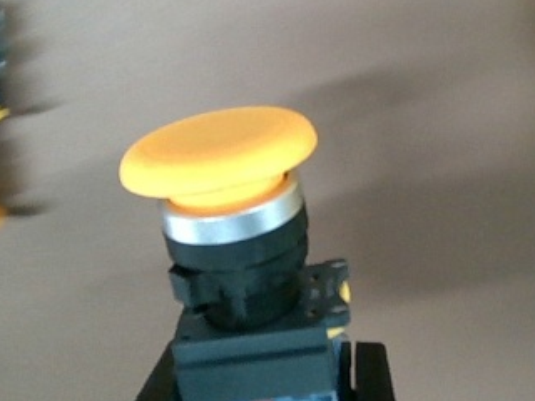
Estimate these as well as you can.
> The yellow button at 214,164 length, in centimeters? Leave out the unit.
3.8
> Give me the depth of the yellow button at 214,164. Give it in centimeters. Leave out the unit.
11.8
